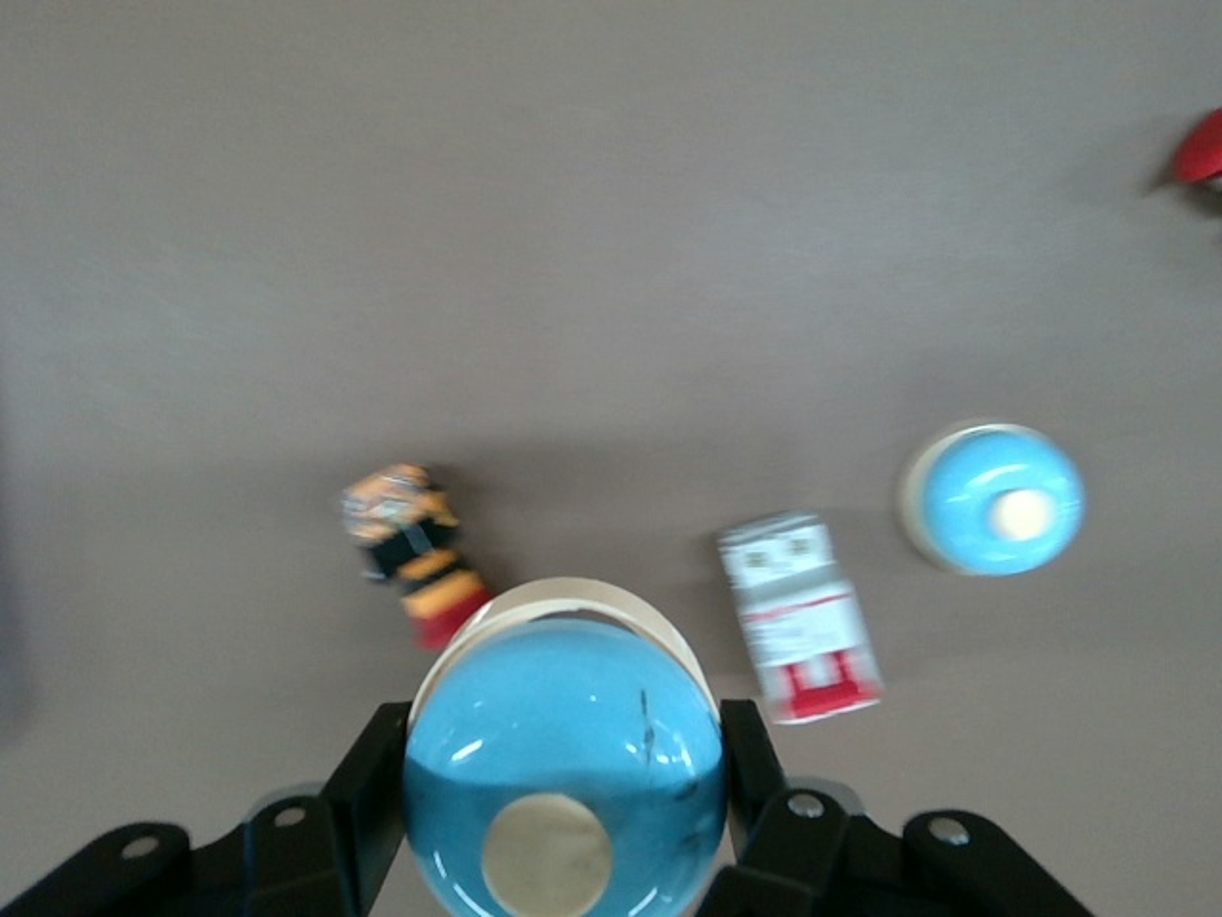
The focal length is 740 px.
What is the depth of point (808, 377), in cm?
31.6
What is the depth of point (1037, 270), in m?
0.302
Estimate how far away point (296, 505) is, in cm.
34.2
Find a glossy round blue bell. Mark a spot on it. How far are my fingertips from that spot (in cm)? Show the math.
Where the fingertips would meet: at (566, 730), depth ≈ 16.4 cm
Glossy round blue bell: at (990, 497), depth ≈ 28.0 cm
Forward = object depth - fingertip depth = 28.0 - 16.4 = 11.6 cm
Right of the fingertips ≈ 15.4 cm
Down from the fingertips ≈ -4.6 cm
Total distance = √(forward² + right² + down²) = √(11.6² + 15.4² + (-4.6)²) = 19.8 cm
